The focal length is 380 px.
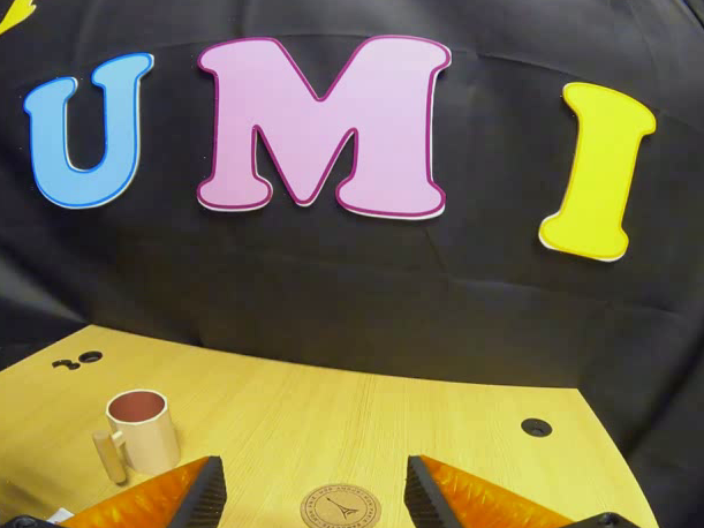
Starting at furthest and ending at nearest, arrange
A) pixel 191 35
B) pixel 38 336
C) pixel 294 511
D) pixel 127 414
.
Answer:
pixel 38 336 → pixel 191 35 → pixel 127 414 → pixel 294 511

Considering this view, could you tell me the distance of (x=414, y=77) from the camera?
0.453 metres

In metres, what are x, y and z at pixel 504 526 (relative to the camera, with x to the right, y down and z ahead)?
(0.050, 0.085, 0.077)

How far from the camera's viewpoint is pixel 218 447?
0.397 meters

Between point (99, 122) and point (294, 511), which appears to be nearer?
point (294, 511)

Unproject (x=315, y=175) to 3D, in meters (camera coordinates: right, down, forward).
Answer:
(-0.050, -0.143, 0.515)

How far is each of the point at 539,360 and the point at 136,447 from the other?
63.4 centimetres

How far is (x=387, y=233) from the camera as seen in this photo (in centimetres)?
53.9

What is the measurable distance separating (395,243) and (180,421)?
0.432 m

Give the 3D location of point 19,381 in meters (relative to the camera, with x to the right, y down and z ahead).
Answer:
(-0.602, 0.225, 0.437)

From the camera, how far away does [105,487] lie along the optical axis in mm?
282

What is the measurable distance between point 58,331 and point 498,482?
944 millimetres

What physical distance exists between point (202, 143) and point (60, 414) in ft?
1.745

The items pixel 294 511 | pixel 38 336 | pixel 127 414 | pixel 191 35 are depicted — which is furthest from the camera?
pixel 38 336

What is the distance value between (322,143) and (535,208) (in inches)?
12.75

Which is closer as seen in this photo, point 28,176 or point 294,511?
point 294,511

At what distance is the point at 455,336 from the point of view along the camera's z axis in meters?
0.586

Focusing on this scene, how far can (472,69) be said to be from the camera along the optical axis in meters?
0.443

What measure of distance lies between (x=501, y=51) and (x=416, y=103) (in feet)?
0.574

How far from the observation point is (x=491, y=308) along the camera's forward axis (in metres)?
0.561

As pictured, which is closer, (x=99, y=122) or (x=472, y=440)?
(x=472, y=440)

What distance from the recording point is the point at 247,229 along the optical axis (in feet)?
1.834

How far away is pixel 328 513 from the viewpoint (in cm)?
31.0
